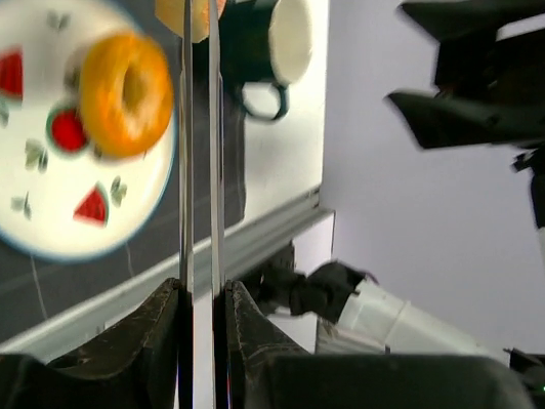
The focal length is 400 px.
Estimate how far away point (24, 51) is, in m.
0.280
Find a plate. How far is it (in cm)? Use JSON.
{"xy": [38, 183], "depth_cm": 30.7}
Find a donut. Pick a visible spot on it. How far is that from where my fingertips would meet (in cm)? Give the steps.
Where the fingertips would meet: at (204, 289), depth ≈ 14.9 cm
Donut: at (125, 80), depth ≈ 31.9 cm
Forward = object depth - fingertip depth = 31.9 - 14.9 = 17.0 cm
Right of the fingertips ≈ -6.9 cm
Down from the fingertips ≈ -14.7 cm
Total distance = √(forward² + right² + down²) = √(17.0² + (-6.9)² + (-14.7)²) = 23.5 cm
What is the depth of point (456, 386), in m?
0.033
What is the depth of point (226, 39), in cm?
38.0
